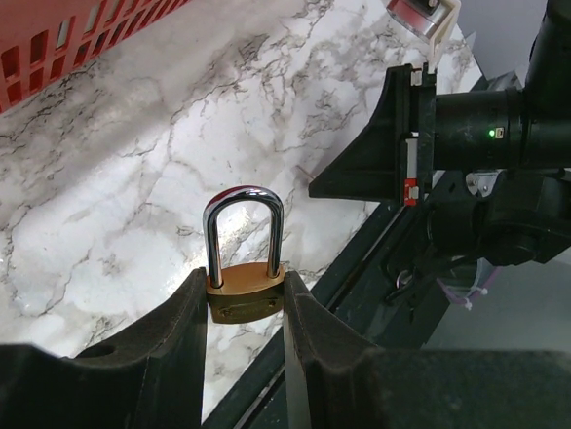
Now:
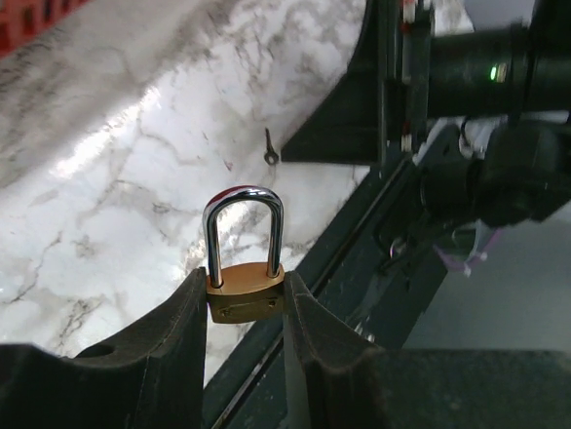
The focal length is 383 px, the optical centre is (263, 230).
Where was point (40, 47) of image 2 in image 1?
[84, 74]
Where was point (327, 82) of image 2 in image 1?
[345, 118]
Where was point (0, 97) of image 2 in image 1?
[44, 120]
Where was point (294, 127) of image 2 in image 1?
[312, 159]
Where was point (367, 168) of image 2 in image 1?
[379, 202]
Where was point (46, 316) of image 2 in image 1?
[70, 330]
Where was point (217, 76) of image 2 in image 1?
[244, 108]
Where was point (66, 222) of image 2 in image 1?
[96, 241]
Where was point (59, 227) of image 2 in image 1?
[89, 245]
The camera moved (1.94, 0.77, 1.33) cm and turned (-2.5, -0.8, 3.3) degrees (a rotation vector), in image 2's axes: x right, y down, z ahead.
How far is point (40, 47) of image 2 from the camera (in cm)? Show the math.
Same point in image 1: (84, 74)
Lens distortion: small
Corrected for the turn = (84, 74) rotated by (2.5, 0.8, -3.3) degrees = (78, 66)
Shift in x = 78 - 40 = 38 px
Pixels from centre = 78 - 263 = -185 px
Depth = (focal length × move right - pixels from centre × move ahead) / shift = (383 × 1.94 - (-185) × 1.33) / 38 = (743.02 - (-246.05)) / 38 = 989.07 / 38 = 26.0 cm
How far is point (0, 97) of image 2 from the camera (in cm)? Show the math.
Same point in image 1: (44, 120)
Lens distortion: small
Corrected for the turn = (44, 120) rotated by (2.5, 0.8, -3.3) degrees = (42, 115)
Shift in x = 42 - 0 = 42 px
Pixels from centre = 42 - 263 = -221 px
Depth = (focal length × move right - pixels from centre × move ahead) / shift = (383 × 1.94 - (-221) × 1.33) / 42 = (743.02 - (-293.93)) / 42 = 1036.95 / 42 = 24.7 cm
